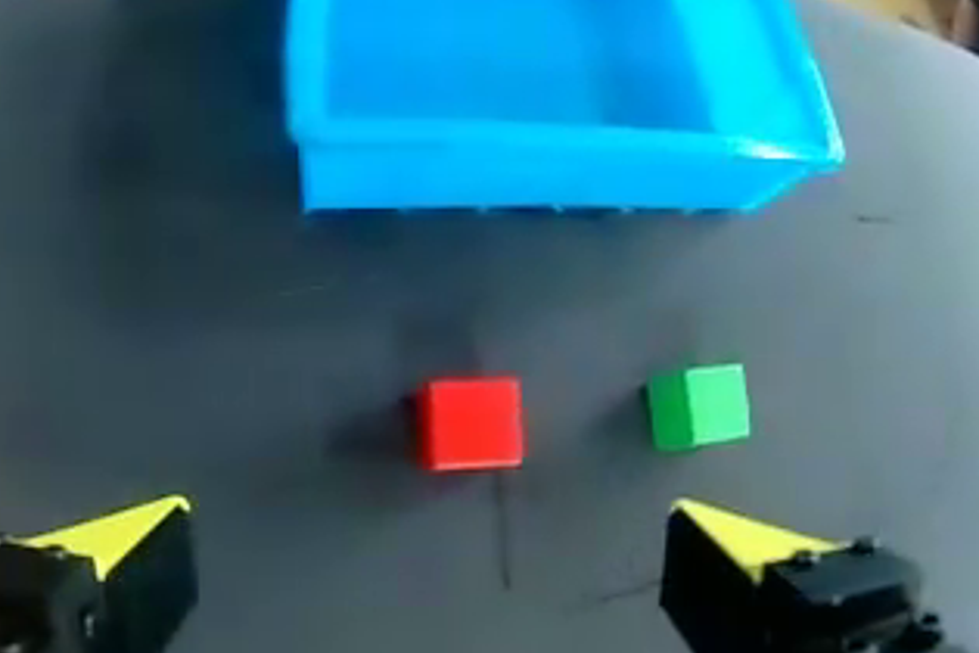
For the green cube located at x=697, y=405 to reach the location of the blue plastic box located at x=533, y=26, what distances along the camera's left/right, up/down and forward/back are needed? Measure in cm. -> left 5.0 cm, up 17.4 cm, forward 7.7 cm
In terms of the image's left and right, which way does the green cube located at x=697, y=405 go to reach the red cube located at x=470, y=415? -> left
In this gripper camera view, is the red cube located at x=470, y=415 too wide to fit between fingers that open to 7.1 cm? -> nope
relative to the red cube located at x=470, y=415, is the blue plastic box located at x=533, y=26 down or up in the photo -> up
